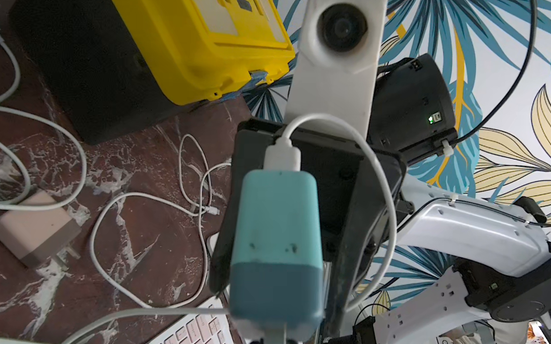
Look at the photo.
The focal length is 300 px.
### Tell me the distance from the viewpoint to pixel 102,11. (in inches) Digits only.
9.7

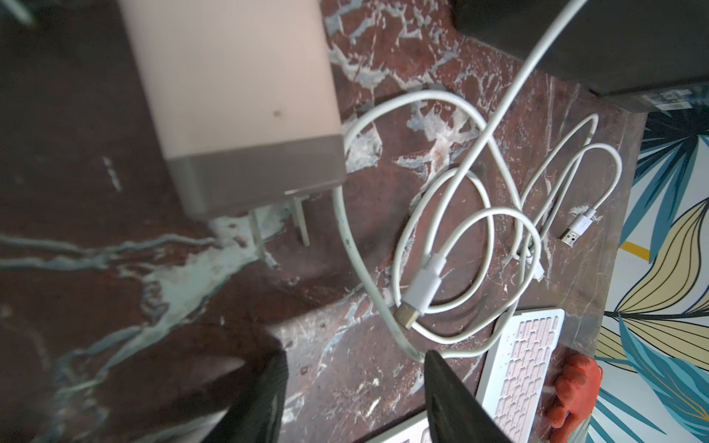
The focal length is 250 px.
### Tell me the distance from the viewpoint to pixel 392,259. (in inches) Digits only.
4.8

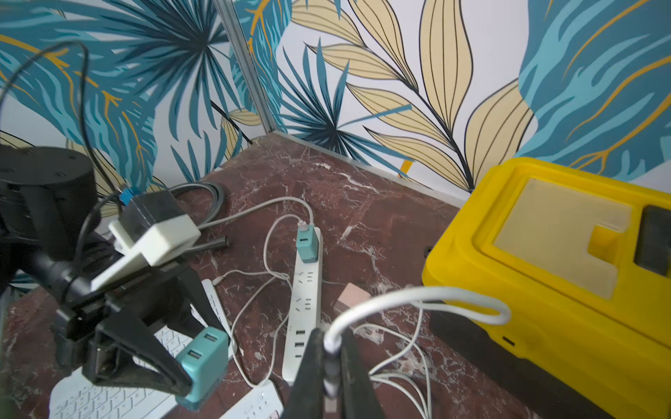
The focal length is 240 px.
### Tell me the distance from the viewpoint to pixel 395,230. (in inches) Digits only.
17.1

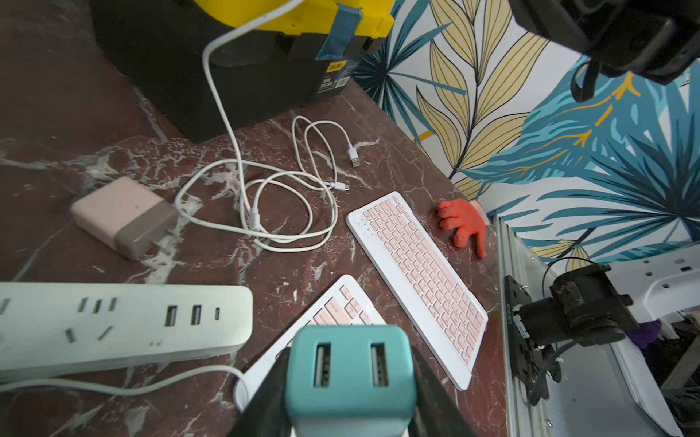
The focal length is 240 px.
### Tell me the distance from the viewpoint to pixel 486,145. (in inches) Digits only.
23.9

